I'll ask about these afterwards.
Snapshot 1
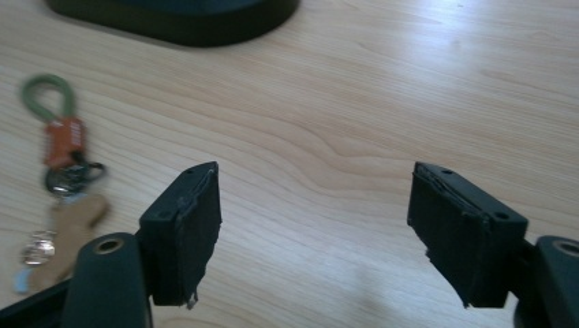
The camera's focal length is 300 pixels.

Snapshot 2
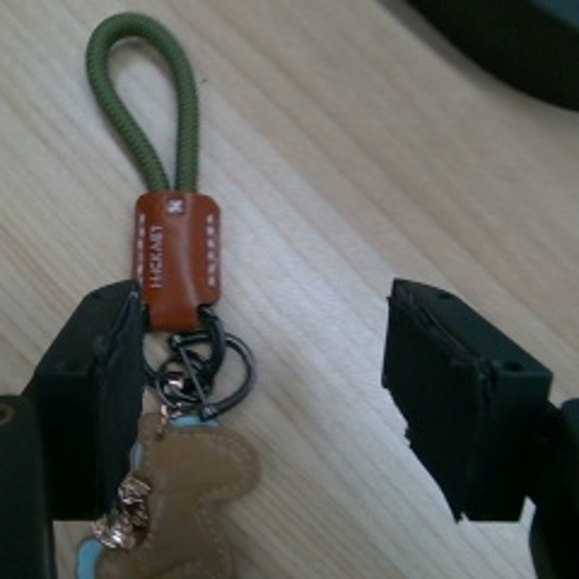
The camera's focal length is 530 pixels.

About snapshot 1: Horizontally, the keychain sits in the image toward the left.
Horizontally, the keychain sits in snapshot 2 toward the left.
